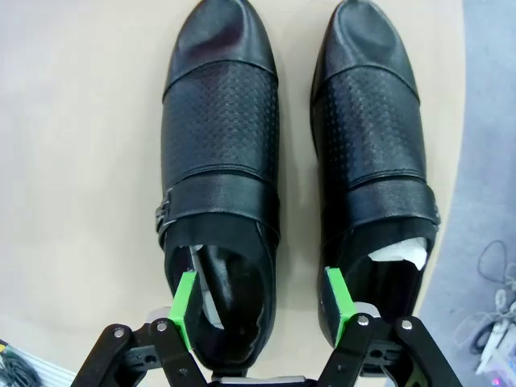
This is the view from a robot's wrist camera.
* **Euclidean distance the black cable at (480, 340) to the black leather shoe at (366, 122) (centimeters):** 213.8
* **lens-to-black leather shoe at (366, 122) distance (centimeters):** 16.6
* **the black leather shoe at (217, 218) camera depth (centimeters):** 14.6
